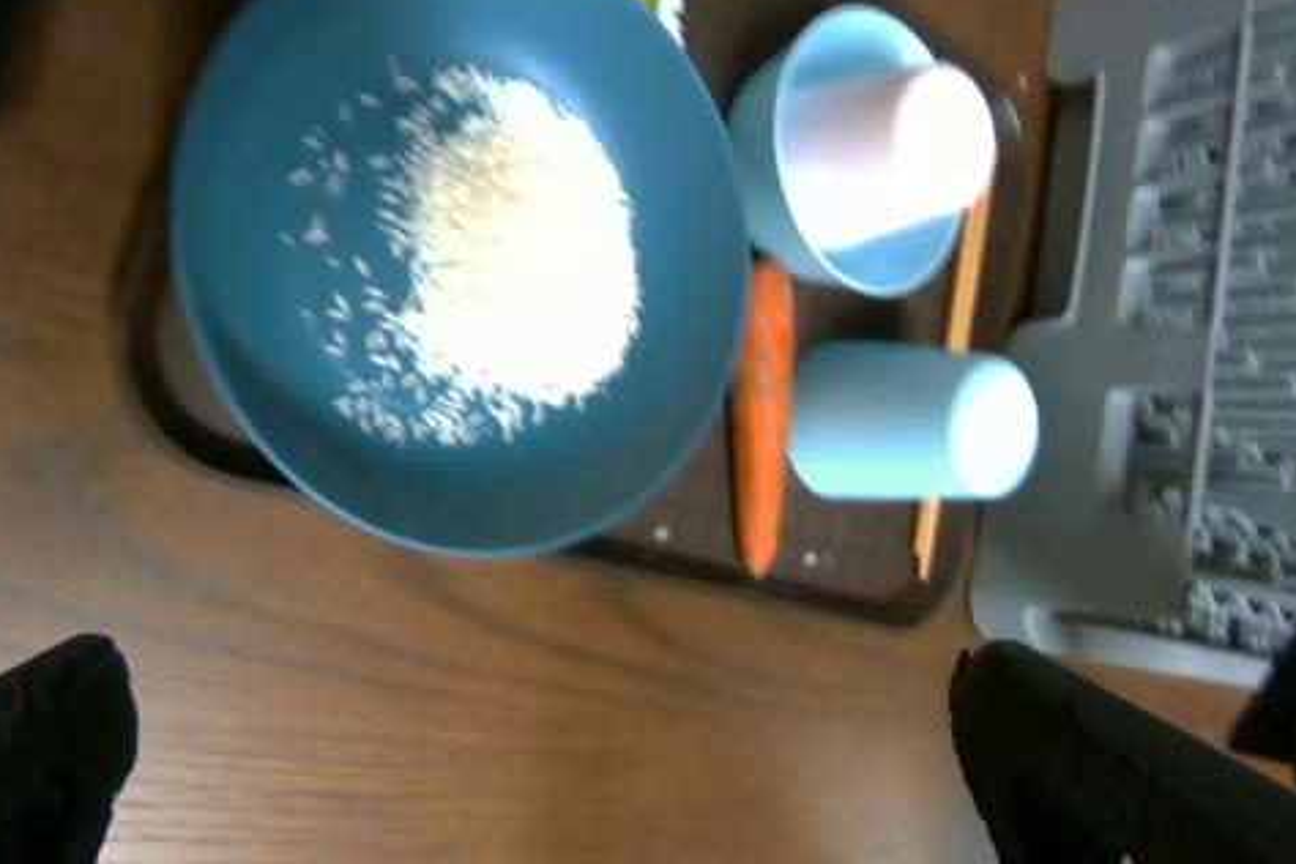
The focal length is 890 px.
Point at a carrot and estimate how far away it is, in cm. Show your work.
Pixel: (769, 334)
Endpoints: (749, 569), (772, 264)
Size in pixels = sqrt((772 - 749)^2 + (569 - 264)^2) = 306 px
Actual size: about 13.0 cm
Depth = focal length * actual size / size in pixels = 890 * 13.0 / 306 = 37.8 cm
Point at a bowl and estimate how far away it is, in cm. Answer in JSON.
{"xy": [854, 42], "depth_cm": 37.4}
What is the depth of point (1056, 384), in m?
0.469
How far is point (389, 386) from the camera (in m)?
0.307
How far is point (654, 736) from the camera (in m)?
0.370
